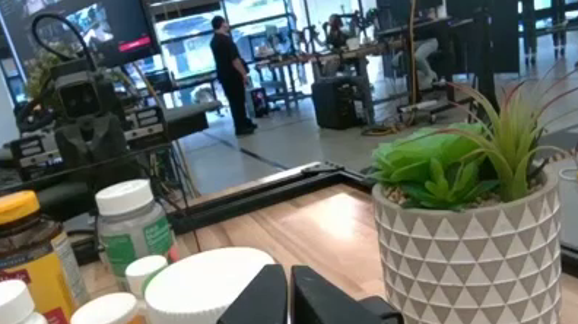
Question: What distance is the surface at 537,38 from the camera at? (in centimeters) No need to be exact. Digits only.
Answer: 512

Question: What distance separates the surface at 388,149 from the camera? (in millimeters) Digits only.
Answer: 400

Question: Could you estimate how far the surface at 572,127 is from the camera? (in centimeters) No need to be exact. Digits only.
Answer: 366

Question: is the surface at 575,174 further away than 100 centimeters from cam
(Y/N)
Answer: Y

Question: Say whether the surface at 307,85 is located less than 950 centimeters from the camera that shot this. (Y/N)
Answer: Y

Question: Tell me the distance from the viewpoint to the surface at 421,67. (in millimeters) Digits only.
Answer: 5196

